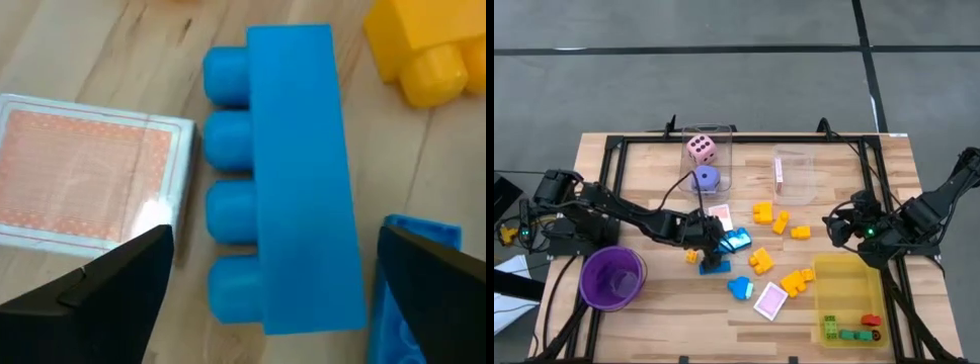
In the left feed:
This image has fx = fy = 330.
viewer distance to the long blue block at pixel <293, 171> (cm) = 13
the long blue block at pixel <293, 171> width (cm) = 6
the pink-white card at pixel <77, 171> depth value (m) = 0.14
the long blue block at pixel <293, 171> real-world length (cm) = 13
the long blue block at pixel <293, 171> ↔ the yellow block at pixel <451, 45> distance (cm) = 10
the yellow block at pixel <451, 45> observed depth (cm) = 15
